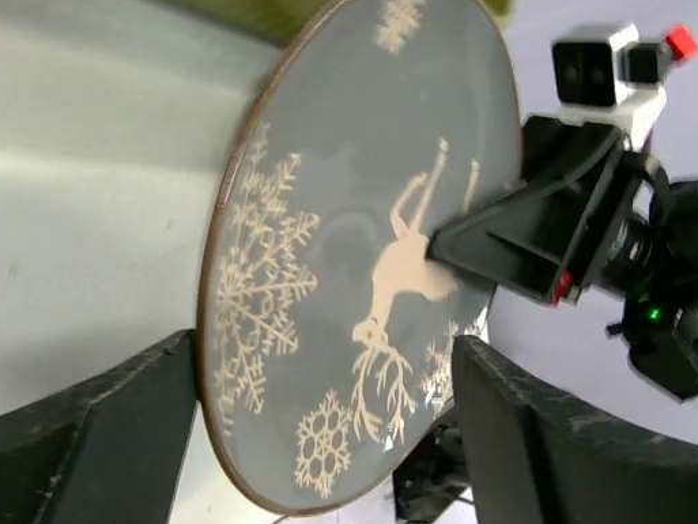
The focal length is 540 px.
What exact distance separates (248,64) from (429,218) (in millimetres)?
245

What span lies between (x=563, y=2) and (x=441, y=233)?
0.66 metres

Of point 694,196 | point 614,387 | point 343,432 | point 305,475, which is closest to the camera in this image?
point 305,475

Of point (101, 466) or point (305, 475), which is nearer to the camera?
point (101, 466)

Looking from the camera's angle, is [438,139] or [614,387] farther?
[614,387]

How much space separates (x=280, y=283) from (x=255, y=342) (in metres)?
0.02

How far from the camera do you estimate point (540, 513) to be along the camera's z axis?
8.0cm

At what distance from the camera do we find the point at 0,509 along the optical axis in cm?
6.3

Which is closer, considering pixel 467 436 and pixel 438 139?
pixel 467 436

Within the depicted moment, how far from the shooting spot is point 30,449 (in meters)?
0.07

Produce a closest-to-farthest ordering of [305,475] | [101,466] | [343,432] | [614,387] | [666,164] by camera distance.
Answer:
1. [101,466]
2. [305,475]
3. [343,432]
4. [666,164]
5. [614,387]

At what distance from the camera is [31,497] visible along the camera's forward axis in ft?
0.23

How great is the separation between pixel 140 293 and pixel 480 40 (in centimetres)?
23.0

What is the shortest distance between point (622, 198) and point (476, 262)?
8.8cm

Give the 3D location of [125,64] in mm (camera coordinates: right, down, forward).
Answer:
(-136, -120, 327)

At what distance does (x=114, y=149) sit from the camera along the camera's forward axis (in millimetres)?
315

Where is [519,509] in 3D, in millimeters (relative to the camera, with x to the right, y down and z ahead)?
(29, 43, 90)

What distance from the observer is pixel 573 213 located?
0.927 ft

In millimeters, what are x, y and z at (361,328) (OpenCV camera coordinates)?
(5, 28, 226)

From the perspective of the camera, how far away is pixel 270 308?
172mm

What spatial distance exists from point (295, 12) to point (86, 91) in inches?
5.89

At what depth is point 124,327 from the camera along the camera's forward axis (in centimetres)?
30.7

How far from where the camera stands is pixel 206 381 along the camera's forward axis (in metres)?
0.15
